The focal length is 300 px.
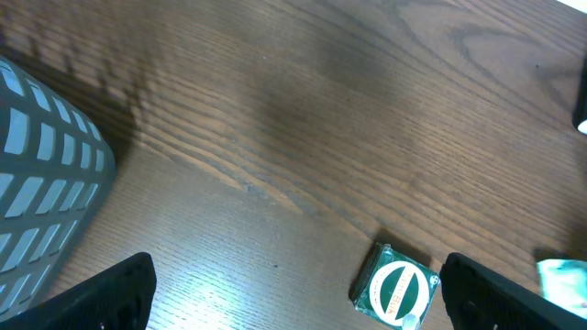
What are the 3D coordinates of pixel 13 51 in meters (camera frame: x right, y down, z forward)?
(-0.277, -0.111, 0.289)

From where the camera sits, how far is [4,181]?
0.467 ft

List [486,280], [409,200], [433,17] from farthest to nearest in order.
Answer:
[433,17], [409,200], [486,280]

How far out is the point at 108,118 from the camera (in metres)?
0.29

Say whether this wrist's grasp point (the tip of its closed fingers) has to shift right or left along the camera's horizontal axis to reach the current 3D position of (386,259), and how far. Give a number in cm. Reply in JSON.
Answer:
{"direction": "right", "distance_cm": 8.3}

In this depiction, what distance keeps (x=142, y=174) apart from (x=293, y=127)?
0.15 meters

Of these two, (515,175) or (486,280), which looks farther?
(515,175)

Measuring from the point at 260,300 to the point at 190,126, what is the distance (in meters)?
0.18

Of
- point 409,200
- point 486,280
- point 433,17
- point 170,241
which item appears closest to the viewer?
point 486,280

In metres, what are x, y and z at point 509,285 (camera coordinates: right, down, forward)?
(0.051, 0.029, 0.071)

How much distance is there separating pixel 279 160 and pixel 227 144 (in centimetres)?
5.4

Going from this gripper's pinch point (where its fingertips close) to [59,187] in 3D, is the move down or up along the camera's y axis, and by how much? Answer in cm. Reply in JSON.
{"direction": "up", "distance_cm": 2.0}

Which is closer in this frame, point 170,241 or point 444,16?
point 170,241

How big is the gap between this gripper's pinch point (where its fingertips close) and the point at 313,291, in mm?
209

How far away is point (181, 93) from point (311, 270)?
0.22 m

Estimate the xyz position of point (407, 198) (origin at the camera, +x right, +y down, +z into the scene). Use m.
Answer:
(0.115, 0.034, 0.307)

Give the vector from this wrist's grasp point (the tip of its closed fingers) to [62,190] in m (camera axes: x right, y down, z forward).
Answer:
(-0.154, -0.017, 0.100)

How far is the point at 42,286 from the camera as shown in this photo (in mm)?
249

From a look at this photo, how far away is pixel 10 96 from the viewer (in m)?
0.14

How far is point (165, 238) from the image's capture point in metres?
0.28

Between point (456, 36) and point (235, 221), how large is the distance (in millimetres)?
321

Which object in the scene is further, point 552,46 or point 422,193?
point 552,46

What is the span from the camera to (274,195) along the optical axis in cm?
29.4

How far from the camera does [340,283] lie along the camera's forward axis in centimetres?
28.8

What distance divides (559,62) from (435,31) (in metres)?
0.15

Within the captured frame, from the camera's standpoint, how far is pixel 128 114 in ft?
0.96

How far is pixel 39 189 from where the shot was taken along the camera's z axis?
17.2 cm
